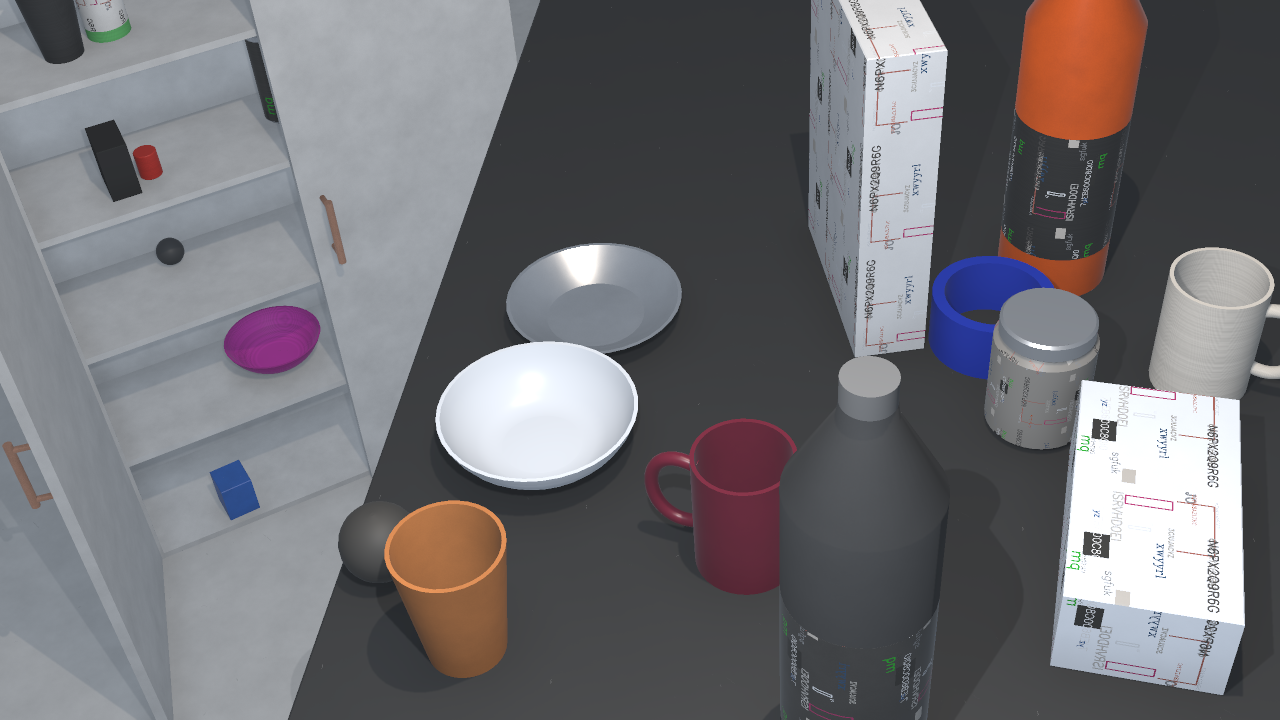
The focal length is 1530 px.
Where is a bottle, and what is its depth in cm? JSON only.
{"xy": [860, 558], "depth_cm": 76.6}
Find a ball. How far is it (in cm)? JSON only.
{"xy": [369, 539], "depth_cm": 103.5}
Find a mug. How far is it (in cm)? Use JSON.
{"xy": [729, 517], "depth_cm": 99.5}
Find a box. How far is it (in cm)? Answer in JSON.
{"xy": [875, 164], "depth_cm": 109.5}
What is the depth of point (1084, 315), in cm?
108.3
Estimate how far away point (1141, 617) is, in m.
0.93
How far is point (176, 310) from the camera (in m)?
2.14
